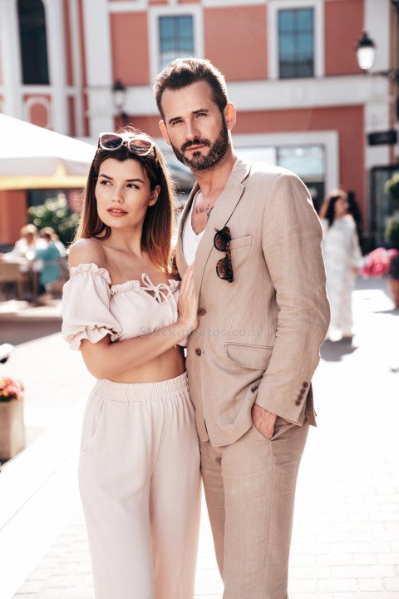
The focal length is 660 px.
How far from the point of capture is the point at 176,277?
2742 mm

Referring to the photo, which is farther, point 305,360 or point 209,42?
point 209,42

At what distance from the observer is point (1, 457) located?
506 cm

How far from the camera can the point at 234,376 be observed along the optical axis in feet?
7.80

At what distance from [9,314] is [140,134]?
11.1 m

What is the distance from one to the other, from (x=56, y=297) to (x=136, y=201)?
13284mm

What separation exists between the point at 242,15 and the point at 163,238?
1935 cm

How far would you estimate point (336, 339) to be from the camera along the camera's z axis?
30.5ft

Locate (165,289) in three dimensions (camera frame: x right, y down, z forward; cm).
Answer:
(-13, -4, 260)

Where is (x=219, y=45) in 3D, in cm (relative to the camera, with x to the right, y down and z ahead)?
(60, -776, 2016)

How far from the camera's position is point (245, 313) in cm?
238

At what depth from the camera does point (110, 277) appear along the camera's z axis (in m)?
2.46

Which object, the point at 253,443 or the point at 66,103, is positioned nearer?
the point at 253,443

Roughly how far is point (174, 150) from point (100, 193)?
334mm

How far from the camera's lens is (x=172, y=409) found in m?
2.45

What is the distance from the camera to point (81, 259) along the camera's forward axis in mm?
2402

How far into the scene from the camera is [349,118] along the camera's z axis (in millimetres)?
20422

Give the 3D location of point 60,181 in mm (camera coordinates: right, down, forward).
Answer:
(-2264, -1912, 10719)

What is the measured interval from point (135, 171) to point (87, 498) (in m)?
1.23

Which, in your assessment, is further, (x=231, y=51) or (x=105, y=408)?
(x=231, y=51)

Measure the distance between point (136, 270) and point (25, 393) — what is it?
16.2ft
